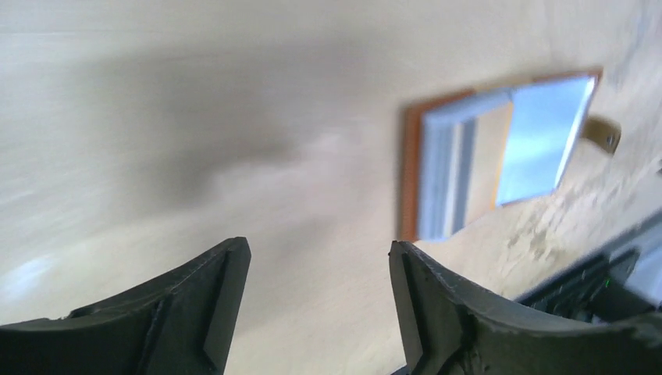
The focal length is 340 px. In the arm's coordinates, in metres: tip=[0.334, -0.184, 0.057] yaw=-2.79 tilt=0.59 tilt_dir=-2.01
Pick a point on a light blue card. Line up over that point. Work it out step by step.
Light blue card: pixel (542, 137)
Spot straight below the gripper: (285, 202)
Offset right in the image: about 0.185 m
Offset up in the image: about 0.020 m
Image right, in the arm's axes = (cos(yaw), sin(yaw)) = (cos(-2.79), sin(-2.79)) = (-0.939, -0.344)
Image up, in the arm's axes = (-sin(yaw), cos(yaw)) = (0.344, -0.939)
Move = offset right * image right + offset up * image up = 0.185 * (-0.939, -0.344) + 0.020 * (0.344, -0.939) = (-0.167, -0.082) m
New position = tip + move = (0.334, -0.184) + (-0.167, -0.082) = (0.167, -0.266) m
Length of the move = sqrt((-0.167)^2 + (-0.082)^2) = 0.186 m
Lined up to begin with (within 0.02 m)? 0.186 >= 0.02, so no
